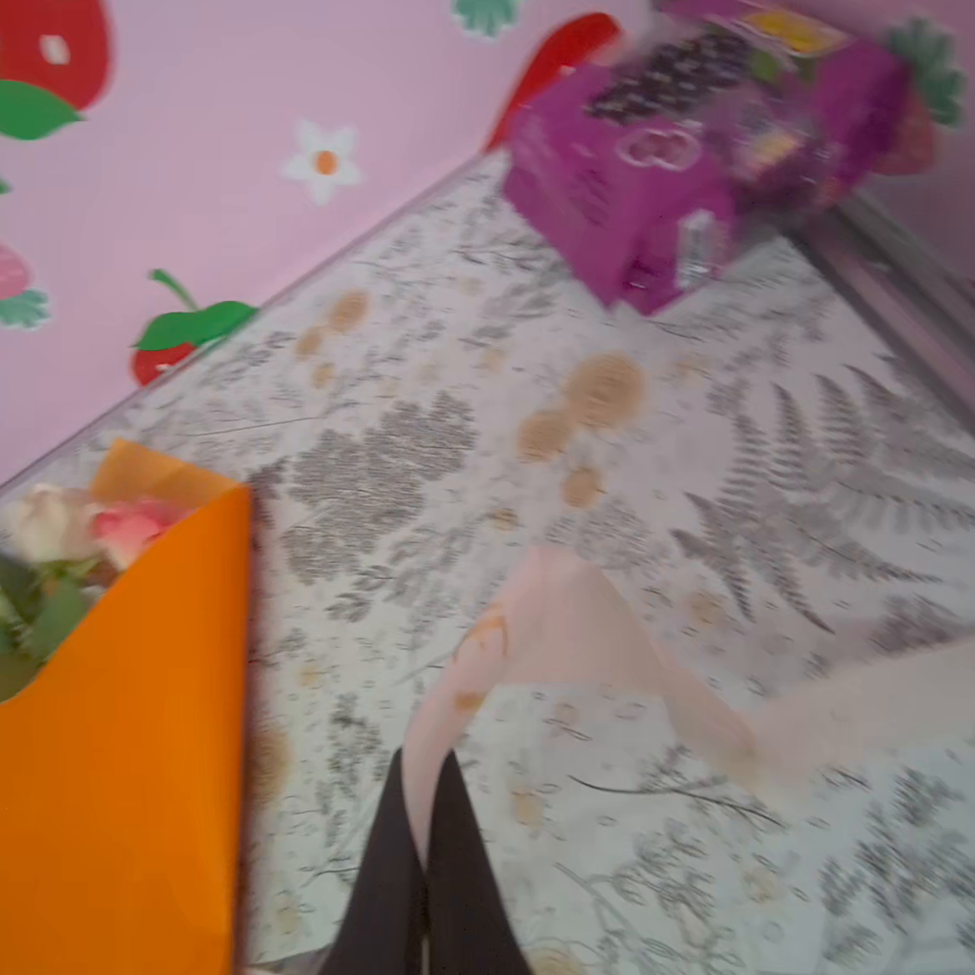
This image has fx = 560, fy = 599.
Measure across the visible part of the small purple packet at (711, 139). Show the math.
Physical size ≈ 12.6 cm
Edge pixels: (642, 37), (768, 221)
Size in pixels = √((768 − 642)² + (221 − 37)²) = 223 px
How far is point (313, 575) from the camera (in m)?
0.365
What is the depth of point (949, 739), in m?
0.202
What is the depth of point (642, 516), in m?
0.283
